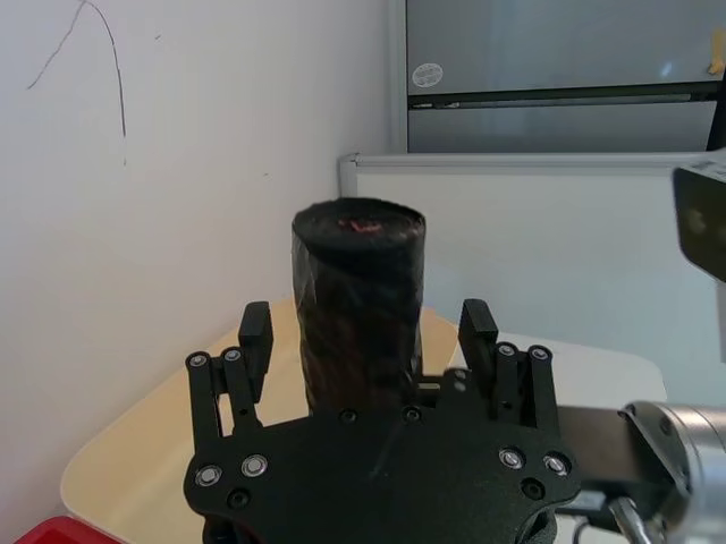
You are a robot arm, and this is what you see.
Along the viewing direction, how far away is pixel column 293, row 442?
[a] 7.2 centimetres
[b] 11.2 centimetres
[b]

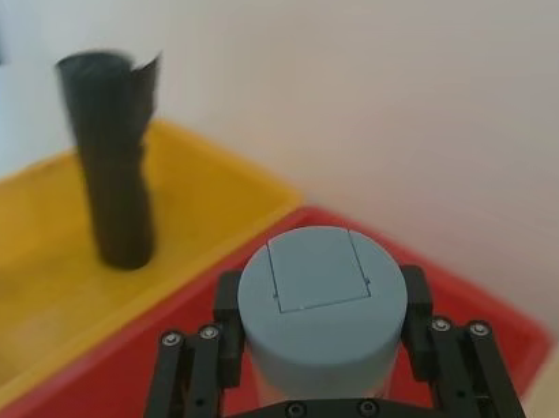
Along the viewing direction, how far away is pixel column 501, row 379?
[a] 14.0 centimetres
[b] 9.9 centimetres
[a]

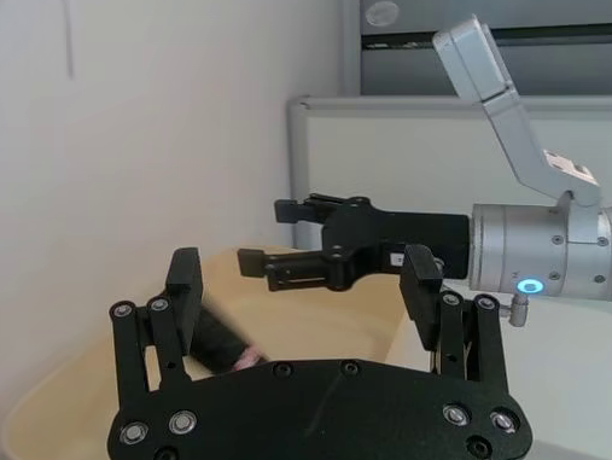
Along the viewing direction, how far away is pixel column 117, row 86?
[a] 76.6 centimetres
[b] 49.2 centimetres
[b]

